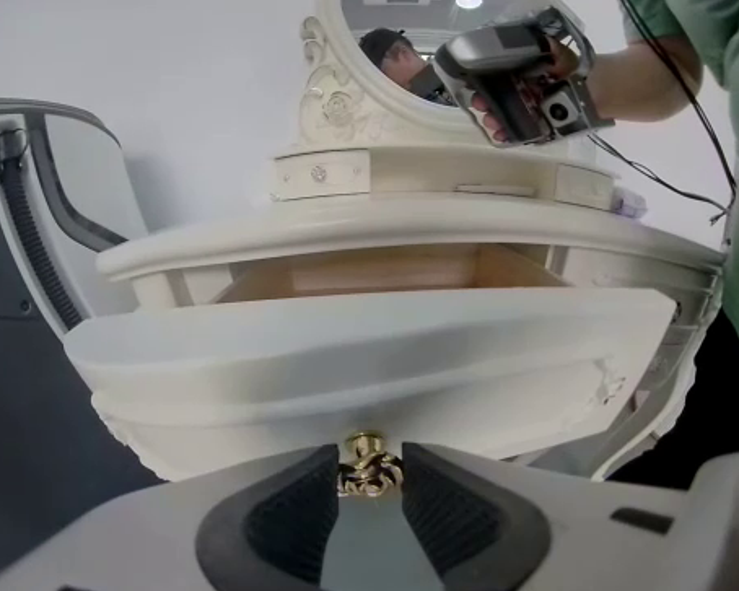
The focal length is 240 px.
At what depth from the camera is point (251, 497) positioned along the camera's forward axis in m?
0.05

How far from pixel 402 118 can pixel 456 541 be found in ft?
2.07

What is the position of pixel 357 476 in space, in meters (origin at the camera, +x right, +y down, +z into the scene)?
(-0.005, 0.082, 0.094)

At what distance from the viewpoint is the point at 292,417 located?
3.97 inches

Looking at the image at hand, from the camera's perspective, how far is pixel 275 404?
99 mm

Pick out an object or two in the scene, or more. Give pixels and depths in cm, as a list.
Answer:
- small brass knob (365,459): 9.7 cm

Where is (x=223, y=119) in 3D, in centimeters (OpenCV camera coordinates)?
(-33.4, -42.2, 46.9)

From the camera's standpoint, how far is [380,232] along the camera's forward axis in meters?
0.17

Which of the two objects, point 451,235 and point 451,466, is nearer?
point 451,466

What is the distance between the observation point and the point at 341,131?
0.49 metres

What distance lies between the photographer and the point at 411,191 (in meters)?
0.50

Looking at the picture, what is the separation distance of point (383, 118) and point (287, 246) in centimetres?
47.3

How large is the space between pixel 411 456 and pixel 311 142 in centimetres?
59.0

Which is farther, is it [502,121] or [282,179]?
[282,179]

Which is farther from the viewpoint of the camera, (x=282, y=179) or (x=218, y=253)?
(x=282, y=179)

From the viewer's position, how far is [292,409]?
100 mm

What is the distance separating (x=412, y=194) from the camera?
0.48 metres

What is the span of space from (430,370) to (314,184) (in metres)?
0.42
